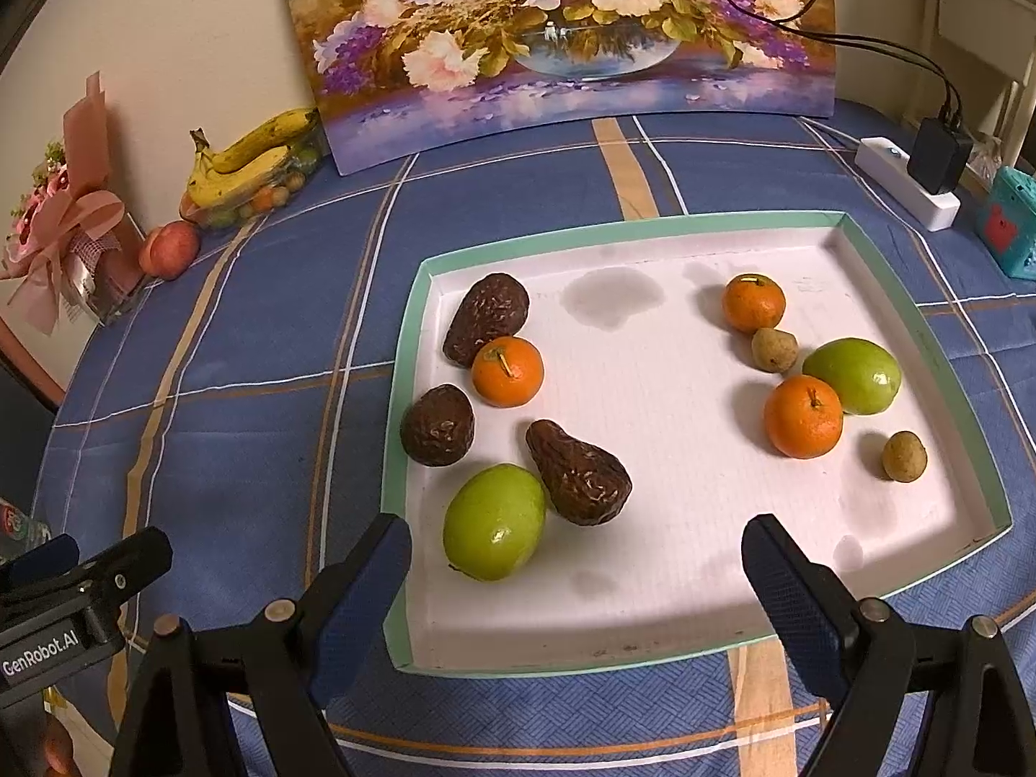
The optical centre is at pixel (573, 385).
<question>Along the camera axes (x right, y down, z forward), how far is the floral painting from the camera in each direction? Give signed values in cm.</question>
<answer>[-14.0, -35.3, 33.6]</answer>
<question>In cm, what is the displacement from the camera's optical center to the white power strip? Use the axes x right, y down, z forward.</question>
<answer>[29.6, -23.7, 30.6]</answer>
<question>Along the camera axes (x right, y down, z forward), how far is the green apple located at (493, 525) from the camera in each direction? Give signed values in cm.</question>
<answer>[-3.1, 4.9, 16.3]</answer>
